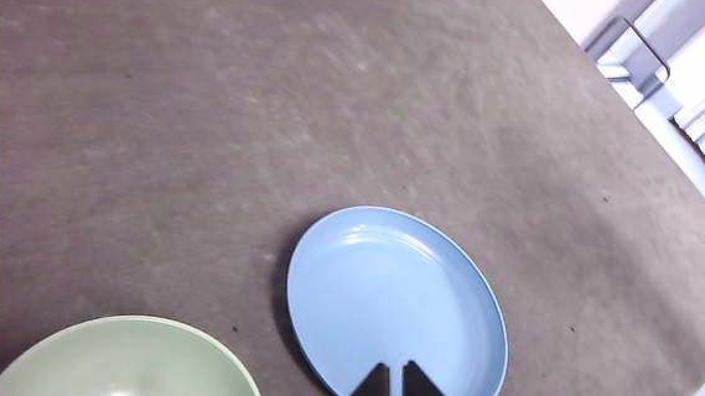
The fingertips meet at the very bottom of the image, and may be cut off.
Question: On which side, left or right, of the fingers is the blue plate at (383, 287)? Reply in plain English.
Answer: Left, as far as I can tell.

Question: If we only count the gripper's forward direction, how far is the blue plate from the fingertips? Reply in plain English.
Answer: 33.1 cm or so.

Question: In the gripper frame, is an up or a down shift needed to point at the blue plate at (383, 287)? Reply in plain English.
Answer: It's down in the gripper's frame.

